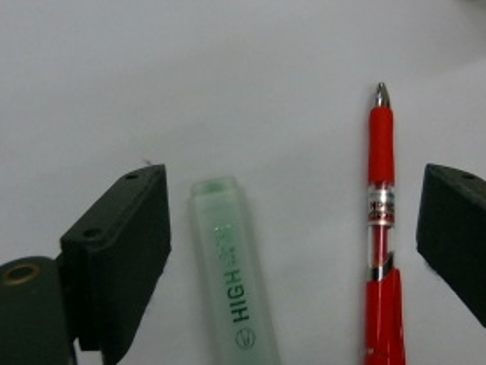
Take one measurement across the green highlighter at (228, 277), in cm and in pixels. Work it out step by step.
Real size ≈ 2.4 cm
Edges: (202, 283), (260, 271)
Size in the image = √((260 − 202)² + (283 − 271)²) = 59 px
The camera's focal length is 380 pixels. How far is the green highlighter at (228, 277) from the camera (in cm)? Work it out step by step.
Distance = focal length × real size ÷ size in the image = 380 × 2.4 ÷ 59 = 15.5 cm
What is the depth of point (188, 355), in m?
0.149
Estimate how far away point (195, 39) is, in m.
0.204
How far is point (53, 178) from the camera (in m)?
0.171
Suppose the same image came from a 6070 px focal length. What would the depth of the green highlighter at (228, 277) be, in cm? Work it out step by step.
Distance = focal length × real size ÷ size in the image = 6070 × 2.4 ÷ 59 = 246.9 cm
